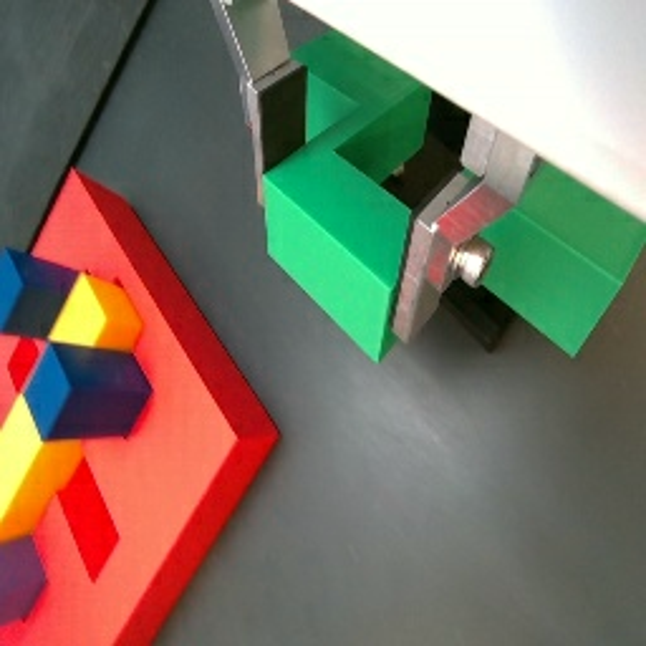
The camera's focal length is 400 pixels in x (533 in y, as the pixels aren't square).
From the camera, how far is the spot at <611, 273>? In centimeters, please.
13.8 cm
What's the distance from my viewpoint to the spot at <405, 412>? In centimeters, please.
24.1 cm
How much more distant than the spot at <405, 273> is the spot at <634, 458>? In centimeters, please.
6.9 cm
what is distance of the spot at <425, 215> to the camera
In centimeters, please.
11.1 cm
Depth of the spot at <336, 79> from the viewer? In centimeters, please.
20.0 cm
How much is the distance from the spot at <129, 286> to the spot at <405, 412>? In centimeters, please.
19.7 cm
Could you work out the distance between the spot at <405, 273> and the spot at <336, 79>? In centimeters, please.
11.4 cm
